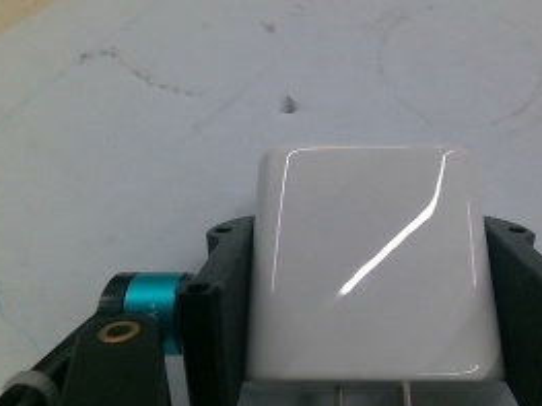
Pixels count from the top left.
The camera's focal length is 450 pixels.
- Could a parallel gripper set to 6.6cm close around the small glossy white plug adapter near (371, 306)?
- Yes
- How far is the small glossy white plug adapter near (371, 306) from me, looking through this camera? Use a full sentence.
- Seen from the camera, the small glossy white plug adapter near (371, 306) lies at a depth of 8.0cm.
